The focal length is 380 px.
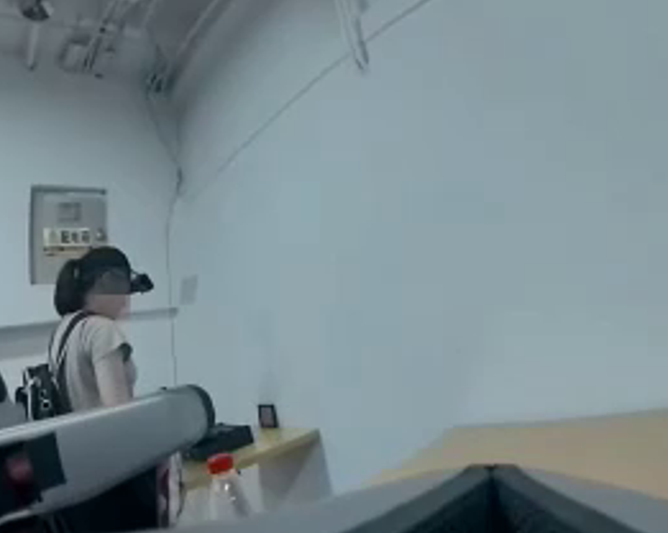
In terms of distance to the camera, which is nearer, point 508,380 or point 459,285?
point 508,380

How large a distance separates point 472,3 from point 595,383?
1.208 metres

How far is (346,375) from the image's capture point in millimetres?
1516

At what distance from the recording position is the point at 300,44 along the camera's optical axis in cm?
172.9

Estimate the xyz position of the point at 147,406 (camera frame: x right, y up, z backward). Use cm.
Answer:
(-7.7, -5.4, -15.7)

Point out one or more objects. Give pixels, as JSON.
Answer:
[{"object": "person", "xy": [88, 336]}]

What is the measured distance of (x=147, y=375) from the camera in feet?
8.151

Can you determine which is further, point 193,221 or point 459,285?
point 193,221

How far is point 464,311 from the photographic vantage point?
1.093 m

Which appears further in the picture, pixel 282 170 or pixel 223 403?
pixel 223 403

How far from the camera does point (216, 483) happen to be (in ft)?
1.609

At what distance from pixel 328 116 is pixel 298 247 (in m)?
0.552

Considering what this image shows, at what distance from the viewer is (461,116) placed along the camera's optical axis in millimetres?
1081

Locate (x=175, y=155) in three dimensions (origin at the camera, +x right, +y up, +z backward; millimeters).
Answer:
(-1142, 762, -2819)

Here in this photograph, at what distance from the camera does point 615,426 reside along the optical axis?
0.671 metres

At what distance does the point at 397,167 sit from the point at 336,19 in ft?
2.606

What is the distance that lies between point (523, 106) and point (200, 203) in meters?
2.058

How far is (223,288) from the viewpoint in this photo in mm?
2276
